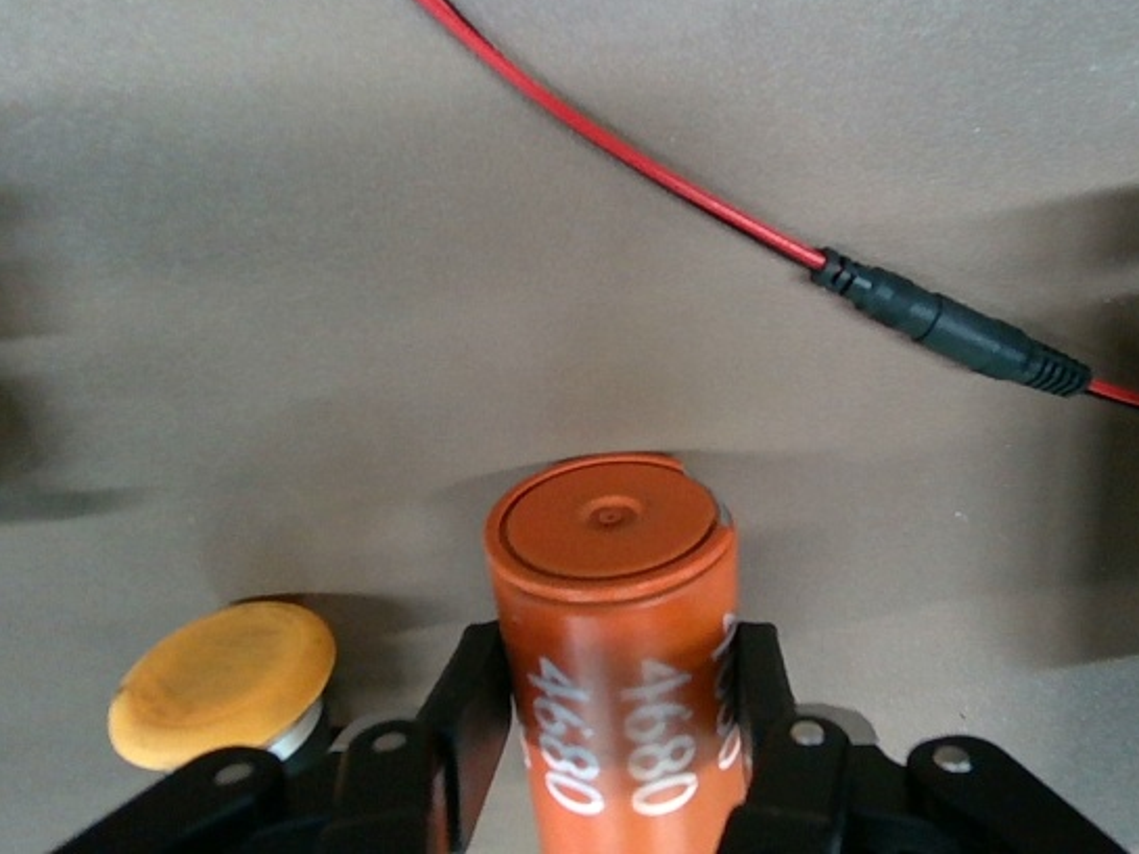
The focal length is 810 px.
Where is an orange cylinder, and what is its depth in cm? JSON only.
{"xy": [619, 654], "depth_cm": 12.7}
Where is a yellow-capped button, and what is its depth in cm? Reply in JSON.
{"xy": [220, 685], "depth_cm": 15.2}
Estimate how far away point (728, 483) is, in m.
0.170
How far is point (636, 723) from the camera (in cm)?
13.2
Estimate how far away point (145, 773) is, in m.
0.190
